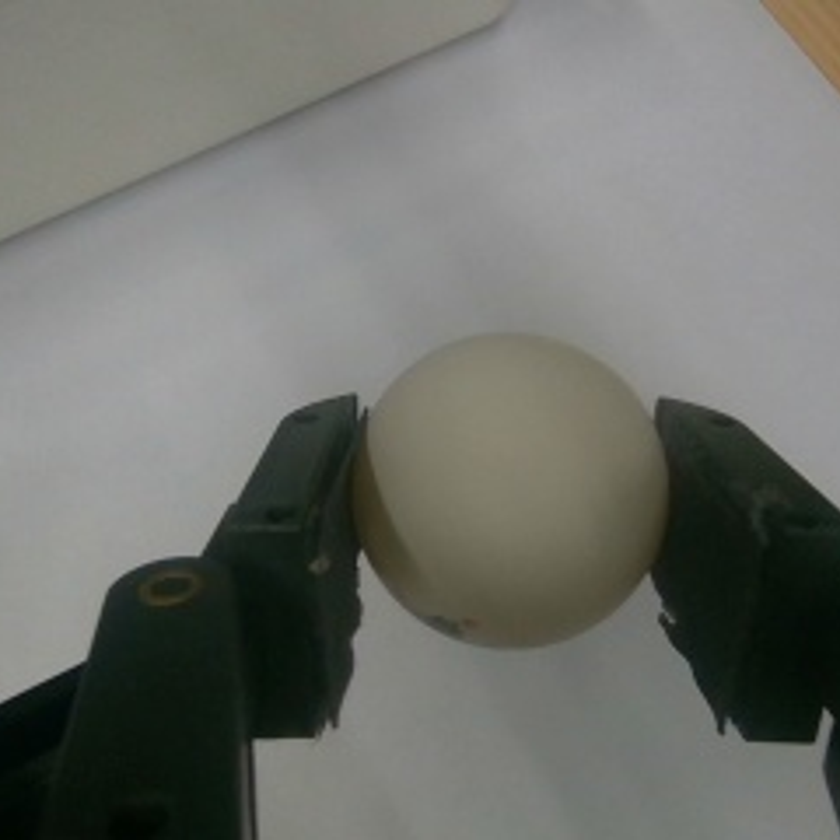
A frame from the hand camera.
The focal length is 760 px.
| true width of the white ball | 3.8cm. |
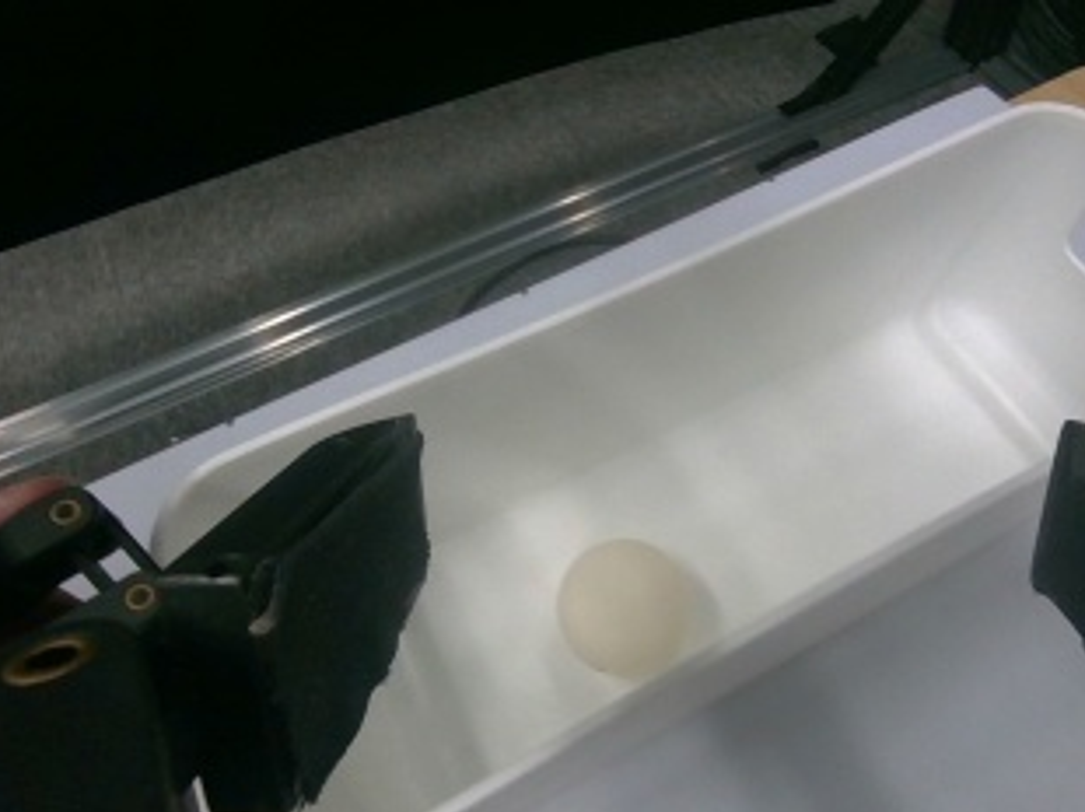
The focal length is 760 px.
| true width of the smooth cream-white ball | 4.4cm. |
